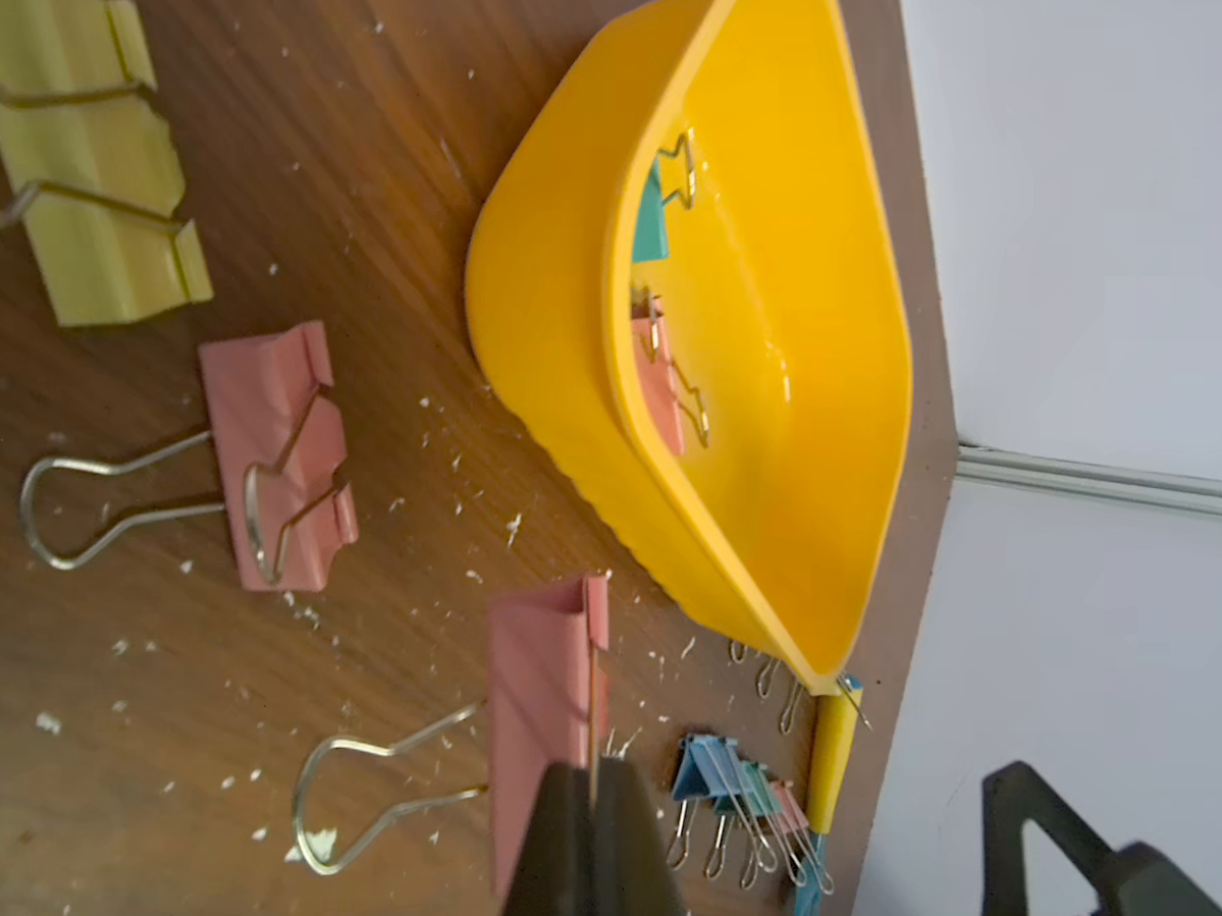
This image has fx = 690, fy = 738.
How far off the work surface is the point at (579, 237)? ~5.6 centimeters.
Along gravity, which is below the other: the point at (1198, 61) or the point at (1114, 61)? The point at (1114, 61).
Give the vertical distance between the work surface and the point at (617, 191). ~6.5 centimeters.
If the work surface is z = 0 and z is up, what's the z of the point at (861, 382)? ~5.0 centimeters.
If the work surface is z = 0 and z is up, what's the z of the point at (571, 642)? ~8.5 centimeters.
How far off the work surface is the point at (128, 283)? ~1.9 centimeters.
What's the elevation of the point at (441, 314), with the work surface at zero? ~0.0 centimeters.
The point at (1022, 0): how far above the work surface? ~7.6 centimeters.
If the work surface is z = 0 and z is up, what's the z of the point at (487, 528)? ~0.0 centimeters.
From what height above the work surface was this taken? ~15.5 centimeters.
